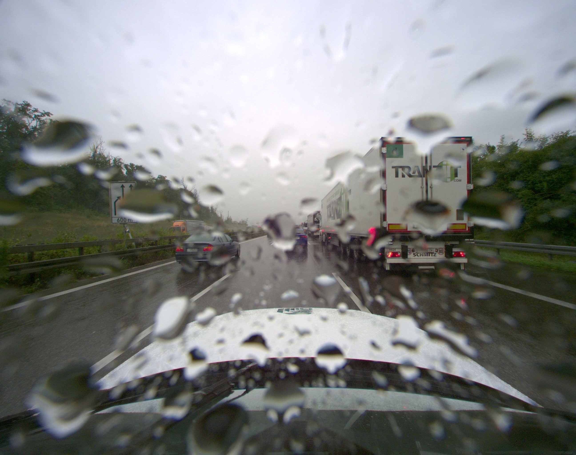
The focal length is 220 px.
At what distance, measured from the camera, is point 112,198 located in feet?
33.9

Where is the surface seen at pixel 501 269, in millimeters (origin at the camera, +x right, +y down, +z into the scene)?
(5414, 1112, 5567)

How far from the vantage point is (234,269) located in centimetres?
812

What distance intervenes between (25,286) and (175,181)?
684cm

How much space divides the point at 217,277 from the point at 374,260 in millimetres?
5472

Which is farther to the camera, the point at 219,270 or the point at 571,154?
the point at 571,154

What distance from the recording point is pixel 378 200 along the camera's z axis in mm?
5859

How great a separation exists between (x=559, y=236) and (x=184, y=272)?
17634 millimetres

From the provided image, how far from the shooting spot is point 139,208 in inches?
420

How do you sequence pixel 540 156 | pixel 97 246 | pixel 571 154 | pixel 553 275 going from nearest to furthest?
pixel 553 275 → pixel 97 246 → pixel 571 154 → pixel 540 156

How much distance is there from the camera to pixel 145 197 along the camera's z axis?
35.1 feet

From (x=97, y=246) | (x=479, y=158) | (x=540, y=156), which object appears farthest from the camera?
(x=540, y=156)

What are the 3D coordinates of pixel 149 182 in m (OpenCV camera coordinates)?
(-7.12, -2.18, 10.75)

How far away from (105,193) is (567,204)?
21.9m

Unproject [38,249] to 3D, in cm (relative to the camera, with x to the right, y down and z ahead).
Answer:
(-724, 66, 615)

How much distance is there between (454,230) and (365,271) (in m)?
2.67

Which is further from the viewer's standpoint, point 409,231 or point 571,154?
point 571,154

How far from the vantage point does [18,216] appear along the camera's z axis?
29.5m

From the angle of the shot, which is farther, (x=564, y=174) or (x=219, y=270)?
(x=564, y=174)

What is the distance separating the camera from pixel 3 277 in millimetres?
5048

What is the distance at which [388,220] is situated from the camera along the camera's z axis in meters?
5.85

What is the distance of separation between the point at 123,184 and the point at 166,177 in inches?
72.8

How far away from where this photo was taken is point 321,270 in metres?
30.4
